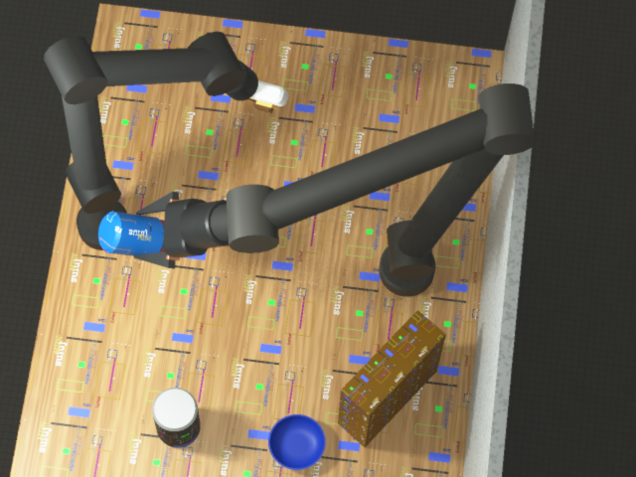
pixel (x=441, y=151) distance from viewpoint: 2.67 m
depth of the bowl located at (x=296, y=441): 3.13 m
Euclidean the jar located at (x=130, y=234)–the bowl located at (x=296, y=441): 0.47 m
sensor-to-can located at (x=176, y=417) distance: 3.03 m
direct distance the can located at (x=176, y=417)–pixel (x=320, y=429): 0.25 m
